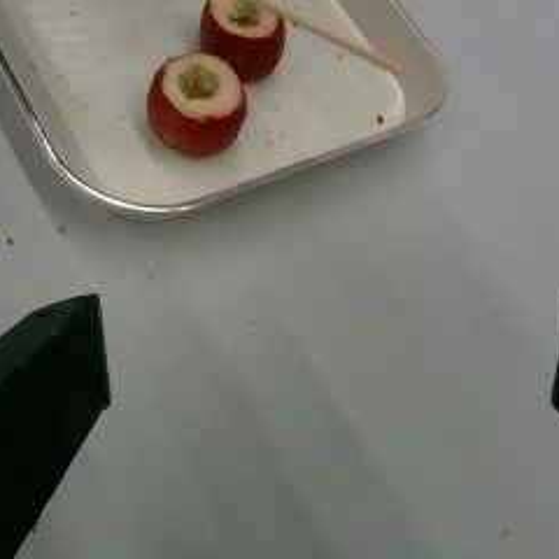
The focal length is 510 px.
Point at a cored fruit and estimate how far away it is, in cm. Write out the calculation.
Location: (196, 96)
Edge pixels: (196, 54), (196, 157)
Apparent size = 157 - 54 = 103 px
True size ≈ 3.1 cm
Depth = focal length · true size / apparent size = 510 · 3.1 / 103 = 15.3 cm
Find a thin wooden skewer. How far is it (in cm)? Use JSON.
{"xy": [380, 61], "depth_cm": 20.8}
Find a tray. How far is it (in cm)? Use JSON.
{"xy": [80, 52], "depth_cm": 16.6}
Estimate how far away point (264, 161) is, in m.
0.171
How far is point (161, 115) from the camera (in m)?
0.148
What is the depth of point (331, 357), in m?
0.154
